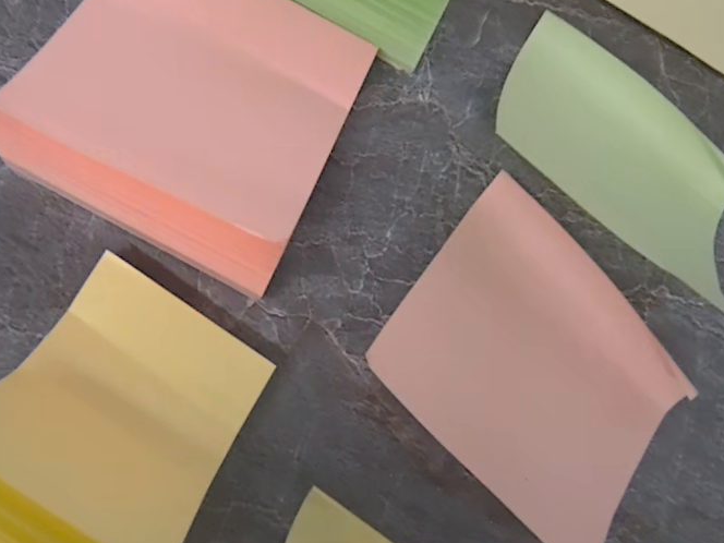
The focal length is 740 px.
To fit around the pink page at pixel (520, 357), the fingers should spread 76 mm.
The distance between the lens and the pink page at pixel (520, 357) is 199 mm.
